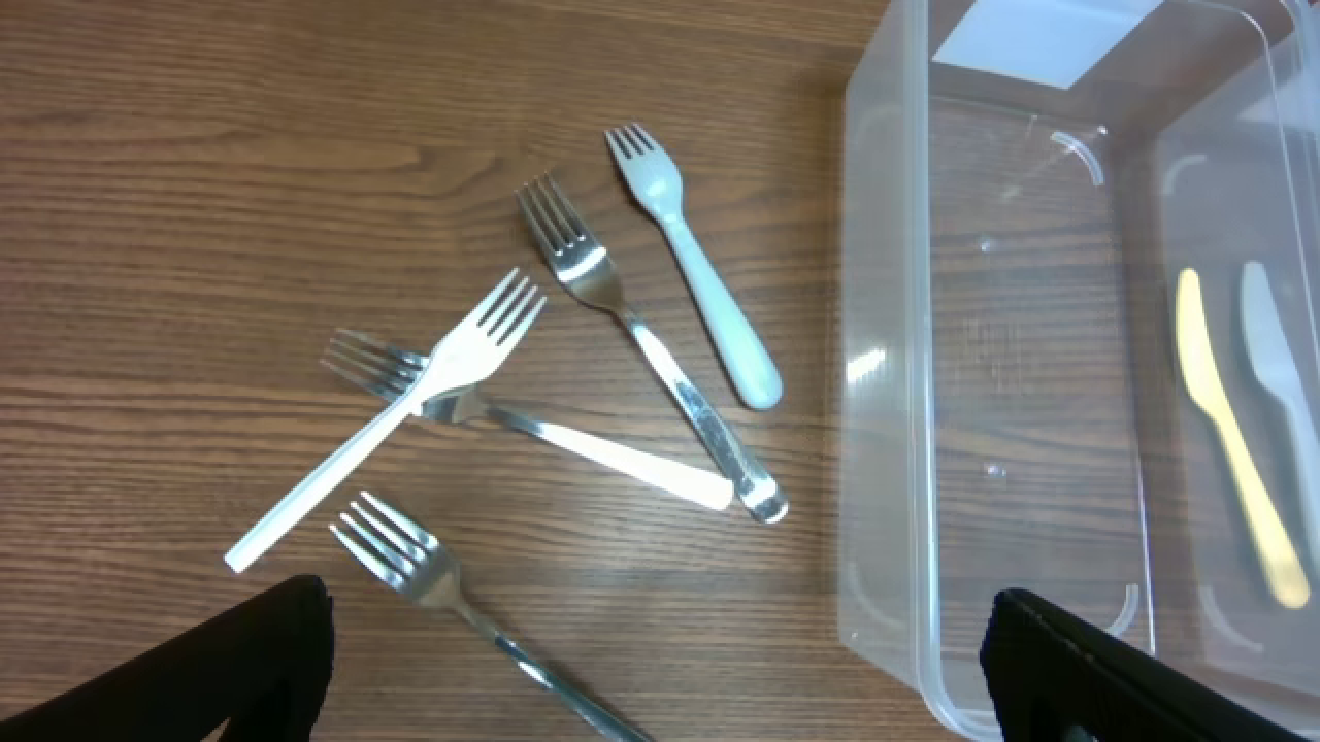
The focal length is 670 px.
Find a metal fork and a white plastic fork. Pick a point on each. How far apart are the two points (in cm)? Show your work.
Metal fork: pixel (574, 254), depth ≈ 31.5 cm
White plastic fork: pixel (648, 167), depth ≈ 32.7 cm
Offset across the image ≈ 5.6 cm
Depth offset = 32.7 - 31.5 = 1.2 cm
Distance = √(offset across the image² + depth offset²) = √(5.6² + 1.2²) = 5.7 cm
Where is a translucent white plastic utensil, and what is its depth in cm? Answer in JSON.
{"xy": [1263, 328], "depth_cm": 30.3}
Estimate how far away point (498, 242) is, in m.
0.319
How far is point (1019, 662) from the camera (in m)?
0.087
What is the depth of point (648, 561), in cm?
29.5
